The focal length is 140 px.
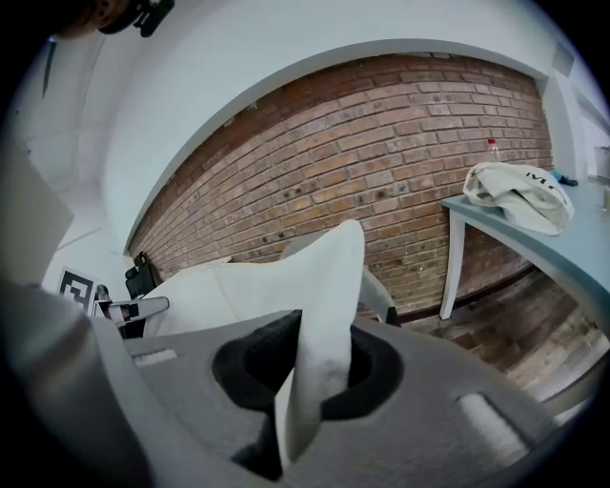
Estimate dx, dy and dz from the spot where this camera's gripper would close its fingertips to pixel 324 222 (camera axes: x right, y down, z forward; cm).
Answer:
(8.2, -13.9, 55.8)

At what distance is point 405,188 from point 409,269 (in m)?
0.410

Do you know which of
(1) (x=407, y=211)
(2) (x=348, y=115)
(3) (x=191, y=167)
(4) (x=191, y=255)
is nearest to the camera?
(2) (x=348, y=115)

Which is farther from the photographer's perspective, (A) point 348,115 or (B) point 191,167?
(B) point 191,167

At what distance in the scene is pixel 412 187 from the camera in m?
0.514

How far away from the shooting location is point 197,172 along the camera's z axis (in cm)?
70.1

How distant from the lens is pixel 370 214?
604mm

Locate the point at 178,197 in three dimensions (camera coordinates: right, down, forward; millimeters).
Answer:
(-936, -312, 812)

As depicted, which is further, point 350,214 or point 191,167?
point 191,167

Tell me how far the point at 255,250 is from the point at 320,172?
55.4 centimetres

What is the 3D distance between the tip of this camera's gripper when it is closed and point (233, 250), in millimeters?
891

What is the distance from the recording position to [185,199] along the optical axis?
0.804 meters

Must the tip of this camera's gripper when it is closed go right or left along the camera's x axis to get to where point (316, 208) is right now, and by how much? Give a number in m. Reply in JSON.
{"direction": "right", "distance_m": 0.046}

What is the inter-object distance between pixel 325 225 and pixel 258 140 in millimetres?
511

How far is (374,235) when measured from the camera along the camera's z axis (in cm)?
63.5

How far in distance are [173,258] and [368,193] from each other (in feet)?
5.670

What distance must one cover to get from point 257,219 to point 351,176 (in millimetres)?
506

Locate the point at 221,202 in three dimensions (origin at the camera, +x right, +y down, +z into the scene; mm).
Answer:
(-502, -222, 747)

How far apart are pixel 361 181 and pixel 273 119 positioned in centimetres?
48.1

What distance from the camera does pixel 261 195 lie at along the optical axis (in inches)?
26.78

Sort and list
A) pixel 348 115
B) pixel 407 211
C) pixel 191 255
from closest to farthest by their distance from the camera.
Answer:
pixel 348 115 → pixel 407 211 → pixel 191 255

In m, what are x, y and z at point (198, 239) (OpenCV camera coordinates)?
(-0.807, -0.009, 0.914)

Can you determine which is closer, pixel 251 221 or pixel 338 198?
pixel 338 198

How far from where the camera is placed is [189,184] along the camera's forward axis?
29.50 inches

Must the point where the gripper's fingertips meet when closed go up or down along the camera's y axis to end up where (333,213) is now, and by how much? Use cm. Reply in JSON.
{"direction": "up", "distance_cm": 17.9}

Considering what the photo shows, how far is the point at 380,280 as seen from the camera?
718 mm

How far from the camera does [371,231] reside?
0.630 m
